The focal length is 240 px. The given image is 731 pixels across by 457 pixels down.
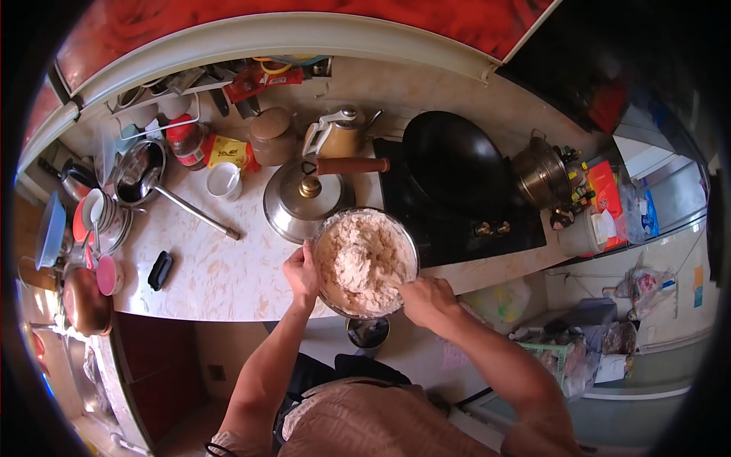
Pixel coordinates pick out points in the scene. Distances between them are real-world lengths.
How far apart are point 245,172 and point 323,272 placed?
34.9cm

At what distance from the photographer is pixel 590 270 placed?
830 millimetres

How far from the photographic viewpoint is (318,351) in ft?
3.70

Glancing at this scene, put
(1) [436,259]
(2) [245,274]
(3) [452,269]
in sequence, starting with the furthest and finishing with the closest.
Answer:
(1) [436,259] > (3) [452,269] > (2) [245,274]

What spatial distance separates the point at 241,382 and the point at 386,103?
734mm

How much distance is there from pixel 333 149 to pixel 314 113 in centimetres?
15.1

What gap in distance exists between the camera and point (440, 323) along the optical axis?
0.31 m

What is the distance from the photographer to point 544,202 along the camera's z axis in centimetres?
56.5

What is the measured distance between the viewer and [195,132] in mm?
435

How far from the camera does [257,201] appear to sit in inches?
21.54

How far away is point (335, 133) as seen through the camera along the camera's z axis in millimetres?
552

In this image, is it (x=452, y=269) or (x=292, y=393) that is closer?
(x=292, y=393)

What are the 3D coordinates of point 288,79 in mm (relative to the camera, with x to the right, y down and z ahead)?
(-142, -260, 332)

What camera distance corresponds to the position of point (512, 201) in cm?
68.7

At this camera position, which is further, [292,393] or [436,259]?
[436,259]

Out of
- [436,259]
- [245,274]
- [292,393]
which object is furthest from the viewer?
[436,259]

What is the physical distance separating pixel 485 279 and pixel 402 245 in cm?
29.6

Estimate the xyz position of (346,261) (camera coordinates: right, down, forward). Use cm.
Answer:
(-4.5, 6.3, 44.6)

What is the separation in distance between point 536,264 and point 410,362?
792 mm

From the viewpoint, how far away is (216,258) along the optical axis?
0.49 meters

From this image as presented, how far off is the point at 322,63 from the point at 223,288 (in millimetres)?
546

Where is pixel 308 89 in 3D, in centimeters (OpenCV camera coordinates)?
(-16.9, -37.7, 54.2)
